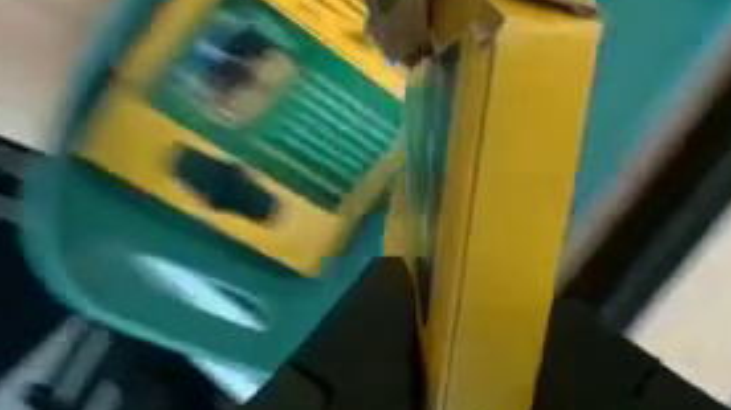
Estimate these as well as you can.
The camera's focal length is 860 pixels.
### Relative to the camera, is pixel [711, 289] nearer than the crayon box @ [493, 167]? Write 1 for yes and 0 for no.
0

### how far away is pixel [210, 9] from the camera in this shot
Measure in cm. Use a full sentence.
Relative to the camera, pixel [210, 9] sits at a depth of 18.0 cm.

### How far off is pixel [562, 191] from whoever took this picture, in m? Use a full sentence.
From the lens, pixel [562, 191] is about 0.066 m away.

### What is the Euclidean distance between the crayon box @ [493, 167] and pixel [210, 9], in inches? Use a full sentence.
distance from the crayon box @ [493, 167] to pixel [210, 9] is roughly 5.1 in

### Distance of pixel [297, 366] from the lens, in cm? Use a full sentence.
Pixel [297, 366] has a depth from the camera of 7.6 cm.

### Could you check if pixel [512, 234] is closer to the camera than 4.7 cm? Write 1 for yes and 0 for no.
0

